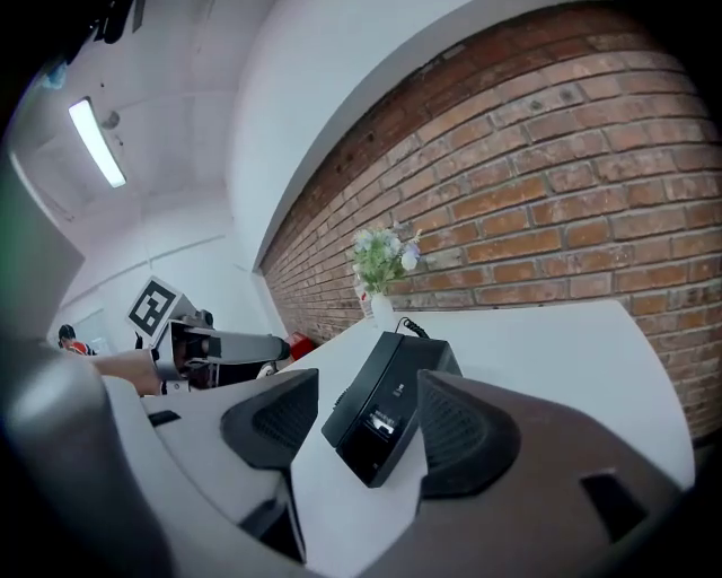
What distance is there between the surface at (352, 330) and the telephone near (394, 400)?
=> About 18.2 in apart.
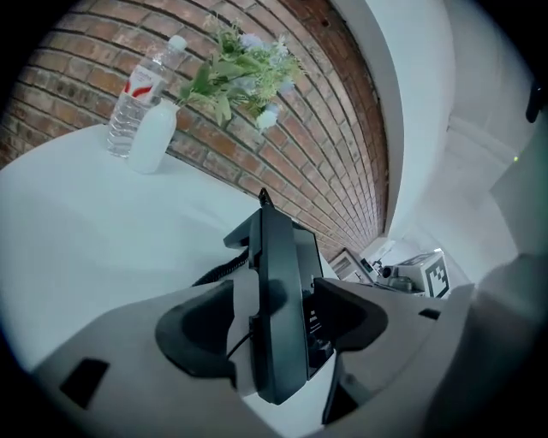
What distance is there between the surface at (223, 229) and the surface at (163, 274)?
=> About 5.4 in apart.
